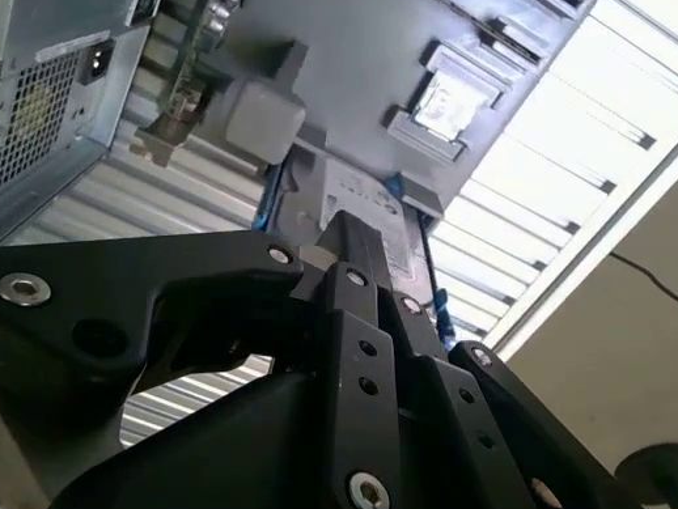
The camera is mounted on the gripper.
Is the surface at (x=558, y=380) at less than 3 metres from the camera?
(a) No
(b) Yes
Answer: (b) Yes
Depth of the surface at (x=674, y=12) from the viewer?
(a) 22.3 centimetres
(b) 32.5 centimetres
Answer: (b) 32.5 centimetres
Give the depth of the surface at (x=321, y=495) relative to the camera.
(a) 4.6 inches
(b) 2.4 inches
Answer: (b) 2.4 inches
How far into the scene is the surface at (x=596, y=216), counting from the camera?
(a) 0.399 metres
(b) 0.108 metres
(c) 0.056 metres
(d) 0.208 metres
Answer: (a) 0.399 metres
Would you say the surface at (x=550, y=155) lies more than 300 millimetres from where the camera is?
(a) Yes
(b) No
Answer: (a) Yes
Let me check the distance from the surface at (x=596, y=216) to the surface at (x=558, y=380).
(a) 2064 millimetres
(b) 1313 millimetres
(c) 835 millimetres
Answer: (b) 1313 millimetres
